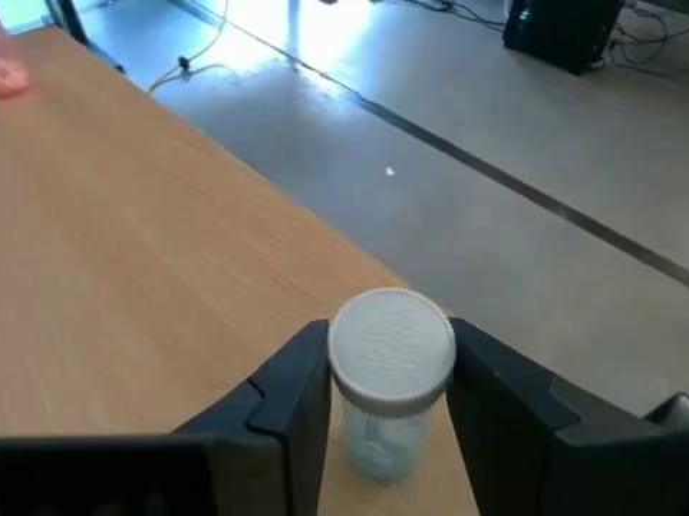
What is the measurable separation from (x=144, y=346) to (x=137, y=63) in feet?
7.700

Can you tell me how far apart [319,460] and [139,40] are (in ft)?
8.636

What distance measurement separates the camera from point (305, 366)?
8.0cm

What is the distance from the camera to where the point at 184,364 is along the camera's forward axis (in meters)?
0.156

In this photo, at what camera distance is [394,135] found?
1848 mm

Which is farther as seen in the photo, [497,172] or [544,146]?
[544,146]

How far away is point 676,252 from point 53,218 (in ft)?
5.842

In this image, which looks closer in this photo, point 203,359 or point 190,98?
point 203,359

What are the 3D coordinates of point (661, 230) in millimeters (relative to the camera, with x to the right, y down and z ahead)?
(1079, -95, 1566)

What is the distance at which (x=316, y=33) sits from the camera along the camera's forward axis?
2.363m

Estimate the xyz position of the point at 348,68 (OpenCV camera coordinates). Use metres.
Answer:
(0.017, -0.883, 2.163)

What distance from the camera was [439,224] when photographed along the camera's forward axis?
5.079 ft

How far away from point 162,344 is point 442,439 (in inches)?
3.85

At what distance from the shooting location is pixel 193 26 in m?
2.368

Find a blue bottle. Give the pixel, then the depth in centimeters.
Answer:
(392, 356), 8.9 centimeters

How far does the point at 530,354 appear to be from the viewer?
4.082 ft

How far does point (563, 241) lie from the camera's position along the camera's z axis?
1514 millimetres

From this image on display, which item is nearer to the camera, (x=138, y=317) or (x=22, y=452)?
(x=22, y=452)
